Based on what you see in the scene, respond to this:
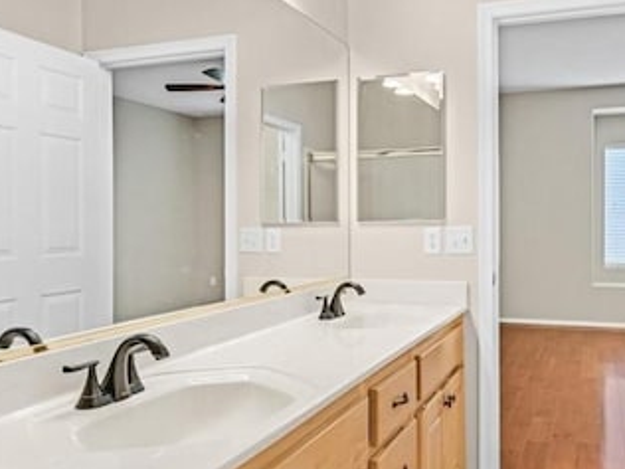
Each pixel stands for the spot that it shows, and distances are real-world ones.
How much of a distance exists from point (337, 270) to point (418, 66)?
953 mm

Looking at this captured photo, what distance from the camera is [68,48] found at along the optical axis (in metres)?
1.36

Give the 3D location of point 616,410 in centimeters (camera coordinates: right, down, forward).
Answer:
(186, 108, 310)

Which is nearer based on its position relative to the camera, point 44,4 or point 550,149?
point 44,4

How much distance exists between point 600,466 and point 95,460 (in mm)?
2387

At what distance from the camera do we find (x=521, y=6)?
215 cm

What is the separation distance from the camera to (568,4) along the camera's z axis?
2068 millimetres

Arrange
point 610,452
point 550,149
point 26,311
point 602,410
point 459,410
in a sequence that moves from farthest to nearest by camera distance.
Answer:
point 550,149, point 602,410, point 610,452, point 459,410, point 26,311

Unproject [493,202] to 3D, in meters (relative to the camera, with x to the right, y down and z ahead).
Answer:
(0.77, -0.13, 2.23)

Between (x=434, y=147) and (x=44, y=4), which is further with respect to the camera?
(x=434, y=147)

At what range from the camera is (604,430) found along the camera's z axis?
2825 mm

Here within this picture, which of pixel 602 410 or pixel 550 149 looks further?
pixel 550 149

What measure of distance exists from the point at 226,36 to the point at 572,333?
15.3 feet

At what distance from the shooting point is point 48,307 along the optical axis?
1.31m

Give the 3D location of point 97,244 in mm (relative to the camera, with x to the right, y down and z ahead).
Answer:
(-476, 22, 1433)

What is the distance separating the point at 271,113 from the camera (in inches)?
81.4

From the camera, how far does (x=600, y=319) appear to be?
206 inches

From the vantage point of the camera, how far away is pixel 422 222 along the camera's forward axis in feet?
7.75

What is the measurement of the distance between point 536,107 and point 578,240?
57.5 inches

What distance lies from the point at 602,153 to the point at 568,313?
1697 mm

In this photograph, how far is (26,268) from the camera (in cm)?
128

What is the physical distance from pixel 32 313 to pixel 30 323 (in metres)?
0.02

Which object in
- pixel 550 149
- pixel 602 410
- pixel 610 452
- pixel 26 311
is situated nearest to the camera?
pixel 26 311
